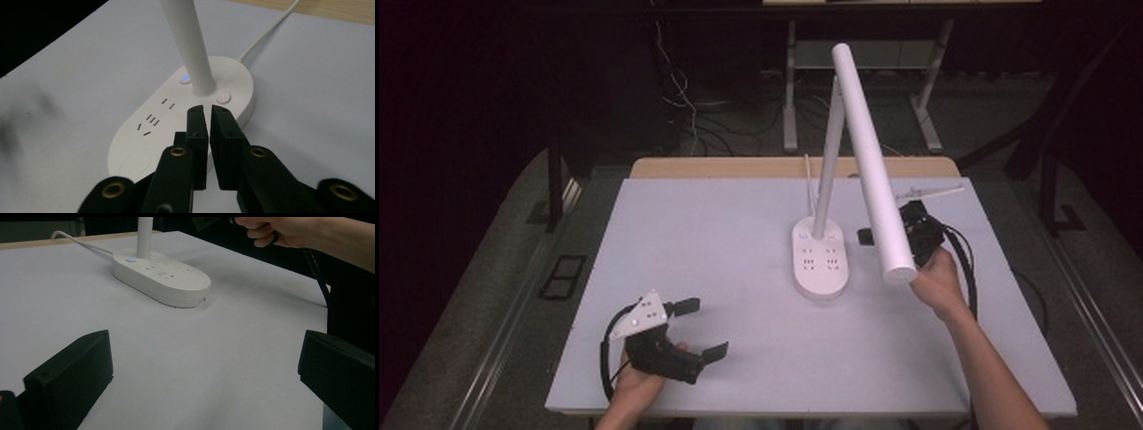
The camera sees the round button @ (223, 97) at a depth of 192 mm.
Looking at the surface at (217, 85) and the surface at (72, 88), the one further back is the surface at (72, 88).
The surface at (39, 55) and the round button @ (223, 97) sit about 463 mm from each other.
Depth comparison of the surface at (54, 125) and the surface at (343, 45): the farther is the surface at (54, 125).
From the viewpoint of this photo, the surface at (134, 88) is 285 mm away.
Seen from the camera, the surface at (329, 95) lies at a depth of 195 mm.
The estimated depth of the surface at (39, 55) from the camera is 439 mm.
